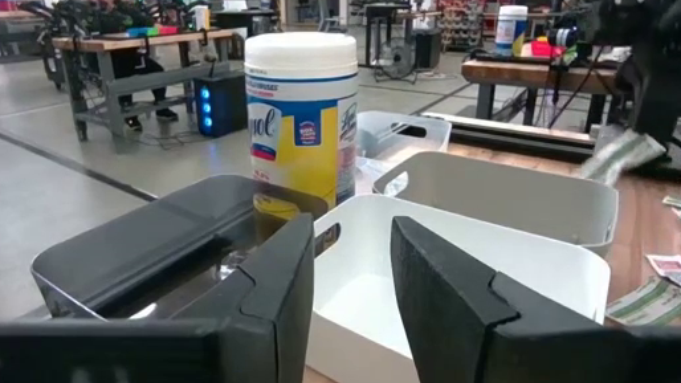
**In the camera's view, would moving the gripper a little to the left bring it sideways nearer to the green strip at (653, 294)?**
no

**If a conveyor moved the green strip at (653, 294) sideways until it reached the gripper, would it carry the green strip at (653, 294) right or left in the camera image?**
left

